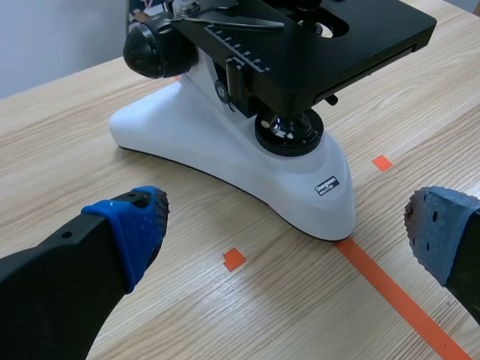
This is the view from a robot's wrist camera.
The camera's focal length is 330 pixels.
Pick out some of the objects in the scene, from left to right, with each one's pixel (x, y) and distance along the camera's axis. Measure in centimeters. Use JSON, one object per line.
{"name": "orange tape", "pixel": [234, 259], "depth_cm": 32.2}
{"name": "orange tape", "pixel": [381, 162], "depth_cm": 39.9}

